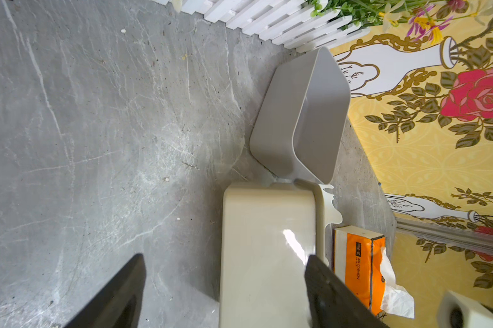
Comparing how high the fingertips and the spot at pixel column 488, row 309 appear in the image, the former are higher.
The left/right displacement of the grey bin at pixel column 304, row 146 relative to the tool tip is 15.9 cm right.
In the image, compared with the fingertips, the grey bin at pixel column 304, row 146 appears higher.
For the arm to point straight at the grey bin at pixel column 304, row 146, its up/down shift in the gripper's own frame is 9.8 cm down.
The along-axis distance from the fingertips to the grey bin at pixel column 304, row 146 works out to 30.3 cm.
